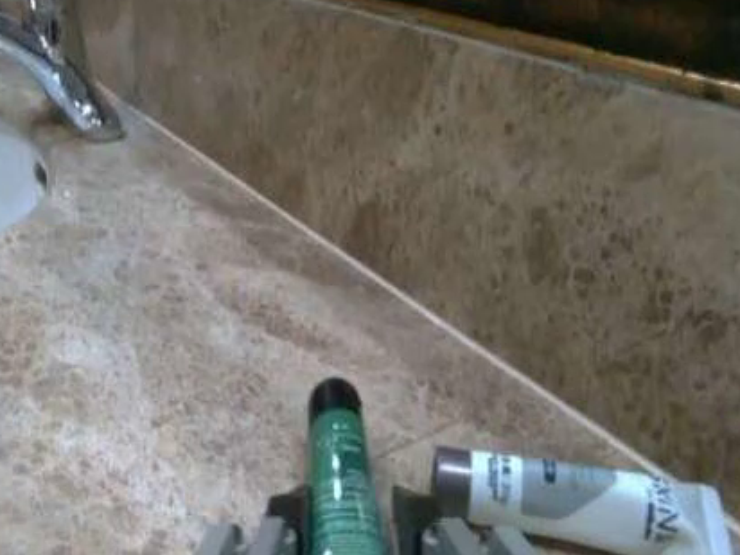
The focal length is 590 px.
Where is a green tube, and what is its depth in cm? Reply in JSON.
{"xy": [347, 537], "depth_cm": 19.1}
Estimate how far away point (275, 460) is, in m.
0.258
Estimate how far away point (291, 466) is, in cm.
25.6
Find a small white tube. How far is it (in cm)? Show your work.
Pixel: (663, 521)
Opposite edges: (436, 463), (729, 541)
Apparent size = sqrt((729 - 436)**2 + (541 - 463)**2) = 303 px
Real size ~ 11.1 cm
Distance from the camera = focal length * real size / apparent size = 590 * 11.1 / 303 = 21.6 cm
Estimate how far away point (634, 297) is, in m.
0.265
